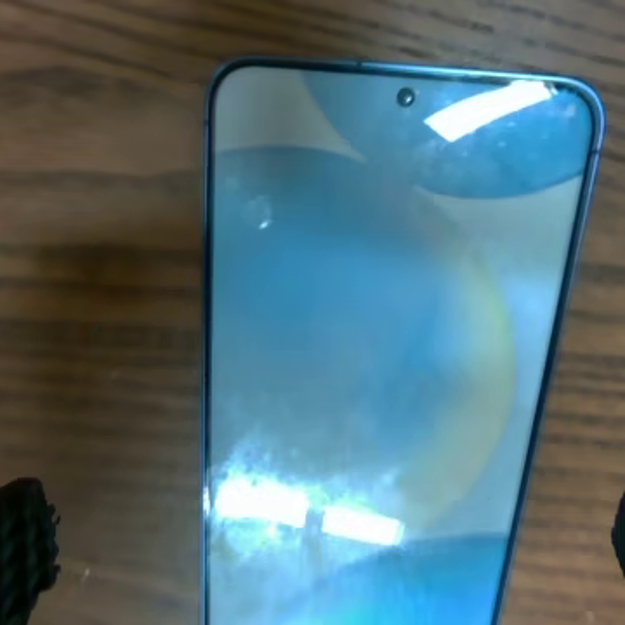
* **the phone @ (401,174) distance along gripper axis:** 1.5 inches
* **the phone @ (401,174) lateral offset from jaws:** Right: 0.6 inches
